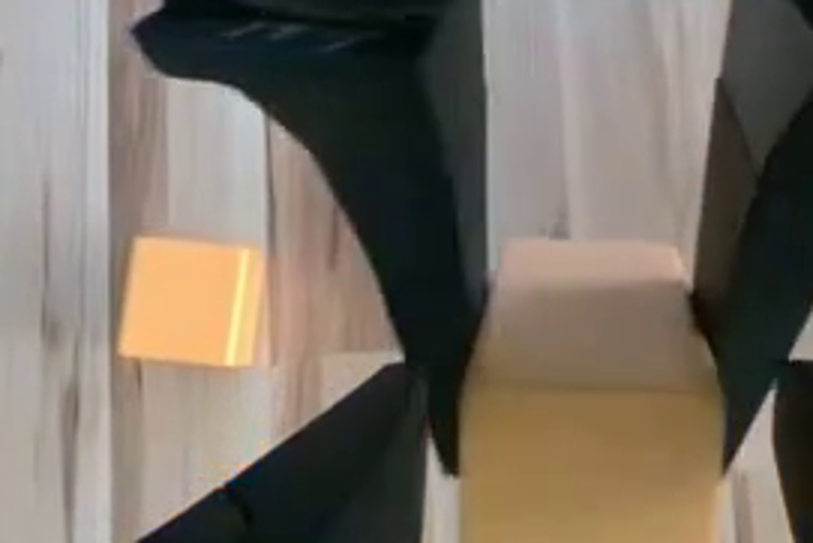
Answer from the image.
Q: Give me the width of the orange block at column 190, row 307, please.
A: 3.2 cm
Q: What's the camera depth reading for the orange block at column 190, row 307?
A: 24.3 cm
